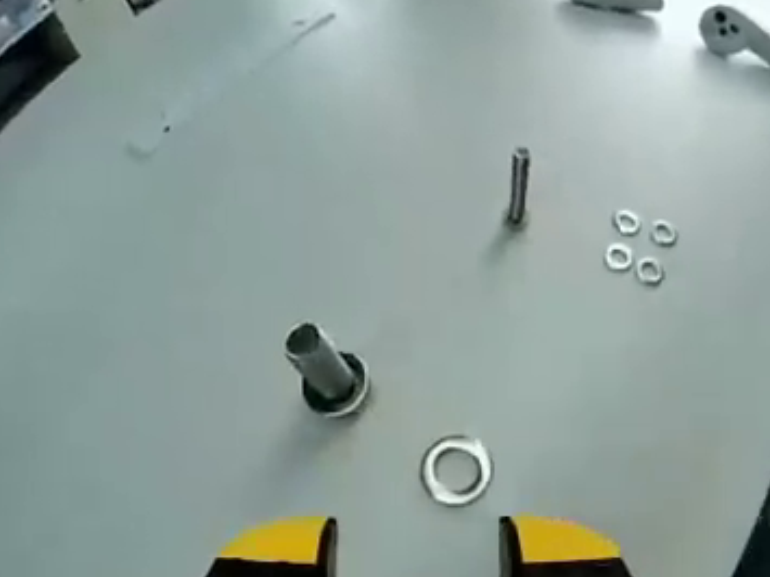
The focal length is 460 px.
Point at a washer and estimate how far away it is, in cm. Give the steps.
Pixel: (452, 447)
Edges: (421, 471), (491, 471)
Apparent size = 491 - 421 = 70 px
True size ≈ 3.4 cm
Depth = focal length * true size / apparent size = 460 * 3.4 / 70 = 22.3 cm
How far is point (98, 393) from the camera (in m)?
0.26
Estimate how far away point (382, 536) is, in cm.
20.1
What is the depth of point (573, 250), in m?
0.26
